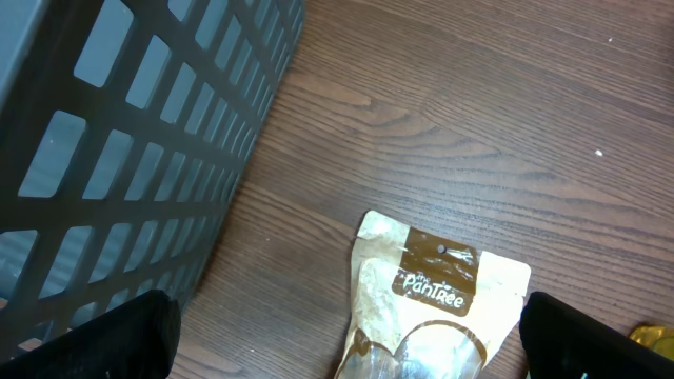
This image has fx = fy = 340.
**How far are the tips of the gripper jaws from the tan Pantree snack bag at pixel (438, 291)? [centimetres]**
22.9 centimetres

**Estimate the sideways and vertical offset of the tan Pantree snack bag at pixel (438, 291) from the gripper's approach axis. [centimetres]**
right: 8.8 centimetres and down: 13.9 centimetres

